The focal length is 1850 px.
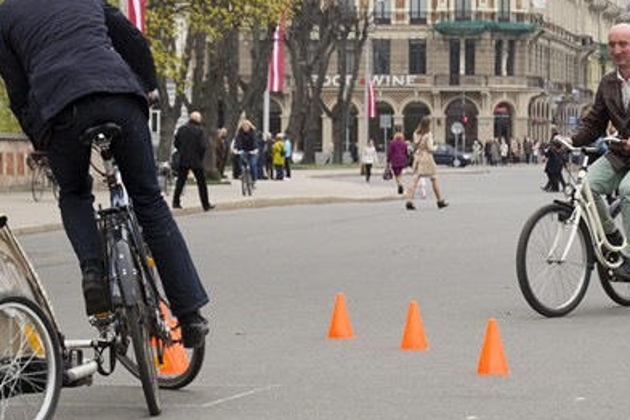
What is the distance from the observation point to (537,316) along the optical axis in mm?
11883

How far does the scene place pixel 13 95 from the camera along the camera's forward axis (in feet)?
24.9

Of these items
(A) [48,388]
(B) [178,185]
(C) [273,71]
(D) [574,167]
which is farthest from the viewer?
(C) [273,71]

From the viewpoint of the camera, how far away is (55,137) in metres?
7.44

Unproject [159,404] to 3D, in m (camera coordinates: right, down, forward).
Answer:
(-0.64, 0.81, 7.68)

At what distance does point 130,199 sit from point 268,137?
5133cm

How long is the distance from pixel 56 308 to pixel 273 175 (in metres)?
43.4

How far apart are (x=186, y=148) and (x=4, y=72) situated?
23.0m

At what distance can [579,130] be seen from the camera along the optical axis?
12.5m

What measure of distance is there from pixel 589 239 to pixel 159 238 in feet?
16.0

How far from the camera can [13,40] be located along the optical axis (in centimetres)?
748

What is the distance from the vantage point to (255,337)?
1074cm

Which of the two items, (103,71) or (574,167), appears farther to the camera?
(574,167)

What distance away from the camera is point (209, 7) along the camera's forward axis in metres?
48.3

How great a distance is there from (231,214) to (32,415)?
2392cm

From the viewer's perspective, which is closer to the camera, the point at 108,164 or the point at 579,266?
the point at 108,164

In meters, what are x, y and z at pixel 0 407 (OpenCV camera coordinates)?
(-1.15, 0.73, 6.79)

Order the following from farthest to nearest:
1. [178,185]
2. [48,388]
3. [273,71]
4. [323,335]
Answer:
1. [273,71]
2. [178,185]
3. [323,335]
4. [48,388]

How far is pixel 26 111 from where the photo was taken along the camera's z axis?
24.8 feet

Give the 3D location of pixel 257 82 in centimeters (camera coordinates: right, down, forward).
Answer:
(-190, -420, 6105)

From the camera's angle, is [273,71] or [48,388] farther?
[273,71]

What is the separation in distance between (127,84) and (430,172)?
25257 millimetres

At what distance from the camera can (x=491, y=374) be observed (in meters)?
8.88
